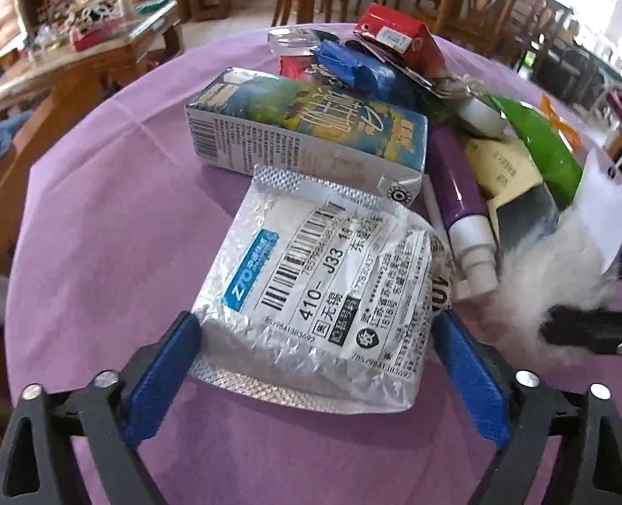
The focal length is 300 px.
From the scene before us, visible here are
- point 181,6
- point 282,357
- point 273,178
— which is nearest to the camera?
point 282,357

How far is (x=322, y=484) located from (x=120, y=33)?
72.24 inches

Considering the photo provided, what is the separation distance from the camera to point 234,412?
12.5 cm

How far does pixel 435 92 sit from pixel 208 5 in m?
3.263

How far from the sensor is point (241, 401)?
0.127 meters

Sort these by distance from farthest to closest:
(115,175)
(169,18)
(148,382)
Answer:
(169,18)
(115,175)
(148,382)

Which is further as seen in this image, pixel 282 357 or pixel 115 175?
pixel 115 175

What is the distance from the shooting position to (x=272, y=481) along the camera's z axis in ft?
0.355

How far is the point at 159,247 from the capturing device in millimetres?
164

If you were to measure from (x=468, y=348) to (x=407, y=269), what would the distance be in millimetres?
40

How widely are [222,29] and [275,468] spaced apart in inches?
109.83

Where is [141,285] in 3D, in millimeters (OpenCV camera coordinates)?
(-95, 20, 151)

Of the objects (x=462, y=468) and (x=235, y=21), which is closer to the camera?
(x=462, y=468)

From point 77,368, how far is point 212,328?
10.2 centimetres

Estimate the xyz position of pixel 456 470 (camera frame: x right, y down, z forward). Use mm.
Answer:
(73, 111, 110)

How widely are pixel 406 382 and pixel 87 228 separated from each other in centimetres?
20.7

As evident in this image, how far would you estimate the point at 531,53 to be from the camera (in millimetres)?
1630

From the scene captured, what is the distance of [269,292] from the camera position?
10.9 cm

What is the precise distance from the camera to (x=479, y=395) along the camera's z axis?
73mm

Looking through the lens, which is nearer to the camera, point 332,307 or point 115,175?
point 332,307

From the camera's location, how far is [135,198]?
179 millimetres

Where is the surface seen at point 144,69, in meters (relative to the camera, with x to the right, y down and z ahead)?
(-0.879, -0.943, 1.192)

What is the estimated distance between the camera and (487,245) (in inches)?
5.23
